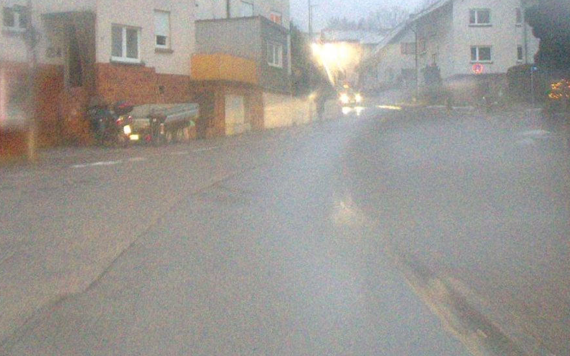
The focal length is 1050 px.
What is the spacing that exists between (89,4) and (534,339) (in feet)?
91.2

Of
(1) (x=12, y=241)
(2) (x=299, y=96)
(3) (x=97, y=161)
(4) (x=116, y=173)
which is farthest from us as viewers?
(2) (x=299, y=96)

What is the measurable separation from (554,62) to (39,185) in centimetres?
3129

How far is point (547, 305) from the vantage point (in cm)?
737

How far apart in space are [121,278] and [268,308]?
1.57 m

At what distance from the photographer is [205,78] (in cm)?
4318

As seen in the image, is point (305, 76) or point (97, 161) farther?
point (305, 76)

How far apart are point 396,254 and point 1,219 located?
4672mm

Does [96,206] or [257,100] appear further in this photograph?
[257,100]

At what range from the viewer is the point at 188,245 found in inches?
412

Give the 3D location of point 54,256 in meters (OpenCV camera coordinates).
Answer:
(-2.17, 0.70, 9.83)

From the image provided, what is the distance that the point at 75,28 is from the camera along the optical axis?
3235cm

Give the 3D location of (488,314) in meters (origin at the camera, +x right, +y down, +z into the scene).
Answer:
(1.39, 0.89, 7.35)

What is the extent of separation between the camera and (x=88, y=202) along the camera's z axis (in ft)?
46.7

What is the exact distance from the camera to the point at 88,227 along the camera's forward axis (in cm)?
1138

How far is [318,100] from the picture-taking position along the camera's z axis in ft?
157

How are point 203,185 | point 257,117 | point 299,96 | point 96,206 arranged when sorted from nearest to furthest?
point 96,206, point 203,185, point 257,117, point 299,96

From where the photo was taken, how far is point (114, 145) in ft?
96.5

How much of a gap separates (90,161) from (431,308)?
1568 cm

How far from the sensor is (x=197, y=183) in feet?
55.7

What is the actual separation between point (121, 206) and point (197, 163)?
283 inches

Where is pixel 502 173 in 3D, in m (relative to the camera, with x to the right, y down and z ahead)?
(3.44, -0.07, 16.92)

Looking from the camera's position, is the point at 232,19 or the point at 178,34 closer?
the point at 178,34
